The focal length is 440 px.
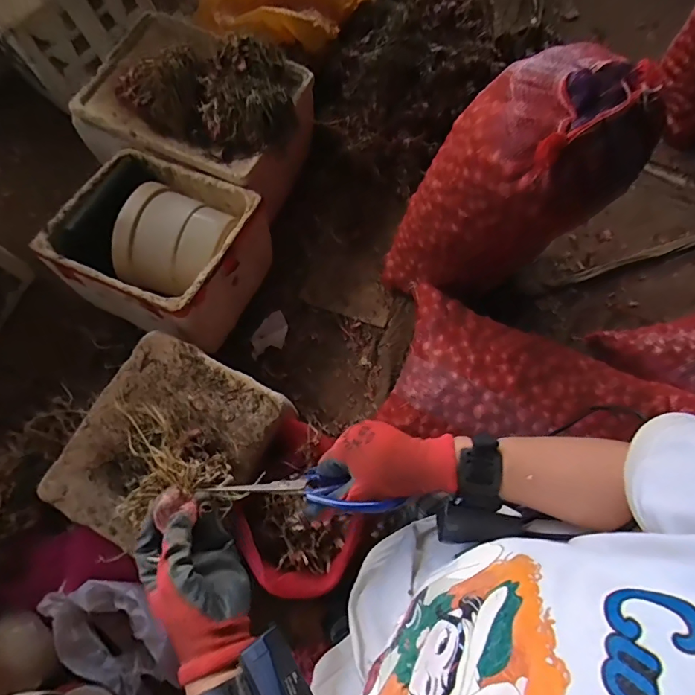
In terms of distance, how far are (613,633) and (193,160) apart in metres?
1.39

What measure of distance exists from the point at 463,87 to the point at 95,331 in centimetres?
160.1

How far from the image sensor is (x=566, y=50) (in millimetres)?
865

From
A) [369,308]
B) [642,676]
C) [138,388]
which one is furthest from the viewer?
[369,308]

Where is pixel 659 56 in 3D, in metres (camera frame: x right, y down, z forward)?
(1.385, -1.292, 1.971)

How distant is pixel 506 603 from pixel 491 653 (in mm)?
29

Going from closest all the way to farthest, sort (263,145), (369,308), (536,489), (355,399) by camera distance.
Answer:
(536,489) → (263,145) → (355,399) → (369,308)

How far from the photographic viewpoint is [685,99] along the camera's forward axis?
2.02 m

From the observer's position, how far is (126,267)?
3.984ft

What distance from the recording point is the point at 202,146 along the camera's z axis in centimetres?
129.2

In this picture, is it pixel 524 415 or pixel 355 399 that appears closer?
pixel 524 415

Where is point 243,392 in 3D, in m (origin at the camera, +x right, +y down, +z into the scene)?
(-0.255, 0.110, 1.090)

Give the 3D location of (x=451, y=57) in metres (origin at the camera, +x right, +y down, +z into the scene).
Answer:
(0.398, -1.111, 1.703)

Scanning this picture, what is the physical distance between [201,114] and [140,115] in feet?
0.64

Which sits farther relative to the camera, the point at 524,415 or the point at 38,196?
the point at 38,196

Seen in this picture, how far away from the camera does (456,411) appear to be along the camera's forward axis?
1.14 meters

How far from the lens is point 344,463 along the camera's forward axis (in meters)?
0.43

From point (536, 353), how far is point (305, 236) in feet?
2.94

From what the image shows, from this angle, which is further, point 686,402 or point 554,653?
point 686,402

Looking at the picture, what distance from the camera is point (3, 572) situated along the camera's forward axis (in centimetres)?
117.9

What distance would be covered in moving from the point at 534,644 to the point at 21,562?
1.45 meters

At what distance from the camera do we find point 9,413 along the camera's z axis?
141.0cm

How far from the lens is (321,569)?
107.2 centimetres
